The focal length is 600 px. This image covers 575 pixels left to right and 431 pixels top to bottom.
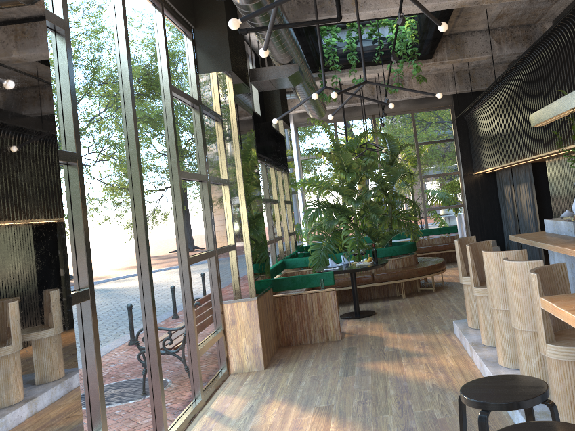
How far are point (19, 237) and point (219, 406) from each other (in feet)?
11.9

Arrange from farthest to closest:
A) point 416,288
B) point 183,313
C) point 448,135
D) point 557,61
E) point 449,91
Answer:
point 448,135
point 449,91
point 416,288
point 557,61
point 183,313

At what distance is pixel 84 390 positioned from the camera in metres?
3.72

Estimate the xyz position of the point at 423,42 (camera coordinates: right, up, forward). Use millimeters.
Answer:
(2111, 2709, 9075)

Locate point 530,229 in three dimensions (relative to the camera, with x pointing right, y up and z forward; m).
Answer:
(4.74, -0.28, 11.35)

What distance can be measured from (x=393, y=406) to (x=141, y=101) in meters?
3.23

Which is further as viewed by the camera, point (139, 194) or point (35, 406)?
point (139, 194)

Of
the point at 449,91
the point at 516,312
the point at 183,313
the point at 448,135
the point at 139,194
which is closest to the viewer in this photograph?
the point at 516,312

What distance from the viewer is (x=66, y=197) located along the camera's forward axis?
3.72 m

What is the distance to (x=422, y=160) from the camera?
14.4 metres

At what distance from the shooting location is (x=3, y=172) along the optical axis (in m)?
2.34

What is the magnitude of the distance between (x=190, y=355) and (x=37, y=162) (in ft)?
11.3

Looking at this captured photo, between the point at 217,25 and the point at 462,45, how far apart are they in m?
5.27

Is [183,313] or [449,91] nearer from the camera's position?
[183,313]

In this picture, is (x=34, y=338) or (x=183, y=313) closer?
(x=34, y=338)

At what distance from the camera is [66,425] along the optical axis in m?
2.62

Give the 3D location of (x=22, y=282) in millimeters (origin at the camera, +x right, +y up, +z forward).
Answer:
(-978, -244, 2406)

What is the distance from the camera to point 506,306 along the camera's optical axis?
4812 mm

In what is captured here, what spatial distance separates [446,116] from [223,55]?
899cm

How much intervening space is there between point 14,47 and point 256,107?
764 centimetres

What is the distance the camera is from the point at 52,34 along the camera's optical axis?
12.2 ft

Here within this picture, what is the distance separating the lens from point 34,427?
7.88ft

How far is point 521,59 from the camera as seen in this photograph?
8.37 m
